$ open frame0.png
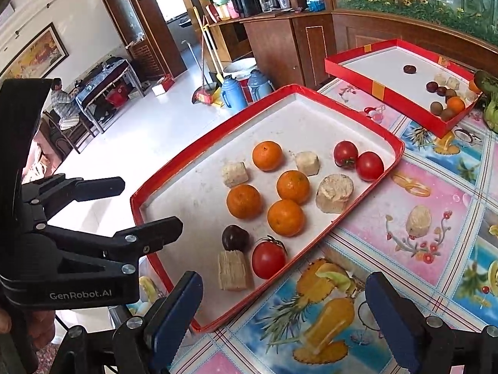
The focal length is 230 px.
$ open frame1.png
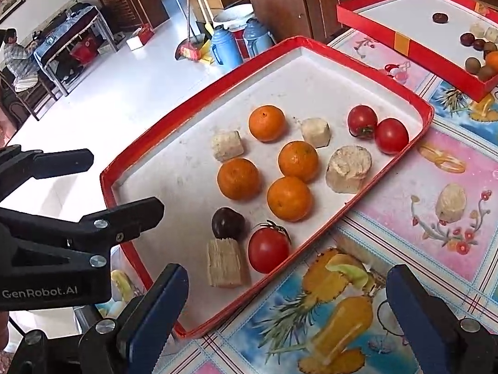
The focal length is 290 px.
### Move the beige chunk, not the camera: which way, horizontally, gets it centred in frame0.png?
Left

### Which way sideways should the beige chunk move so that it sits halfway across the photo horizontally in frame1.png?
Left

